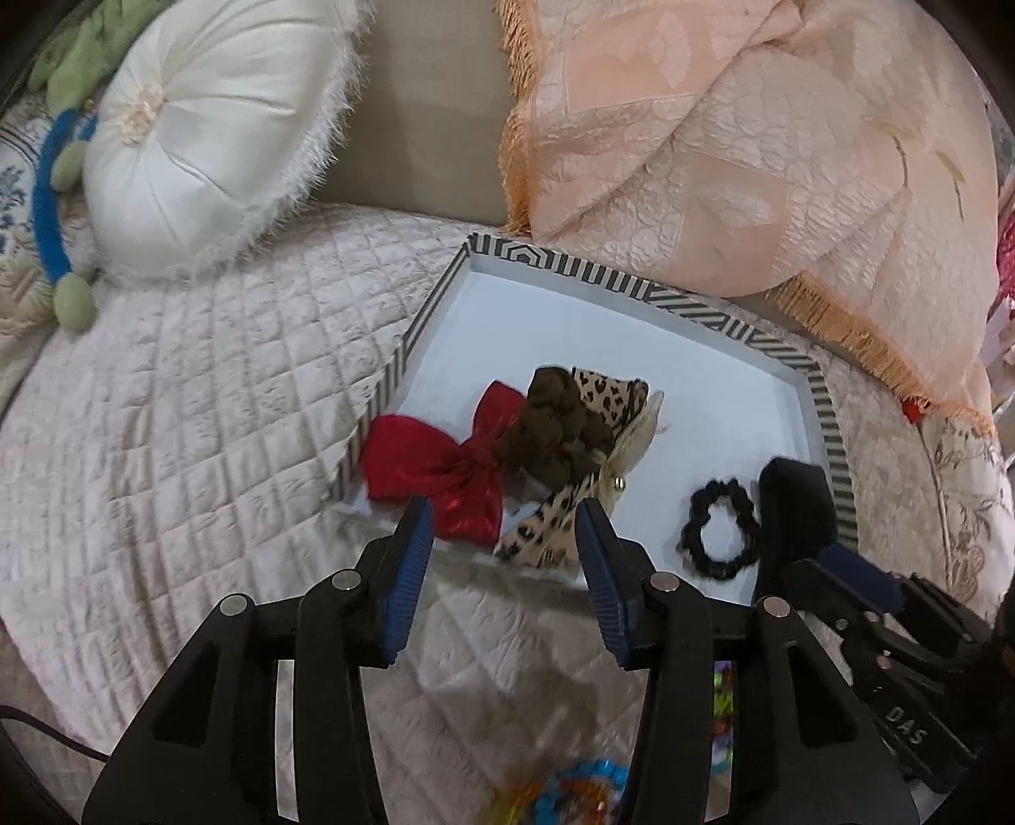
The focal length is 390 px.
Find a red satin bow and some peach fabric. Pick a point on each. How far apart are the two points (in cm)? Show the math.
Red satin bow: pixel (410, 456), depth: about 18.5 cm
Peach fabric: pixel (717, 147), depth: about 24.6 cm
Difference across the image: about 34.7 cm
Depth difference = 24.6 - 18.5 = 6.1 cm
Total distance = sqrt(difference across the image^2 + depth difference^2) = sqrt(34.7^2 + 6.1^2) = 35.2 cm
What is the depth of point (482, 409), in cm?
22.1
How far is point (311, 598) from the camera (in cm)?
6.8
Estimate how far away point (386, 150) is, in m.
0.343
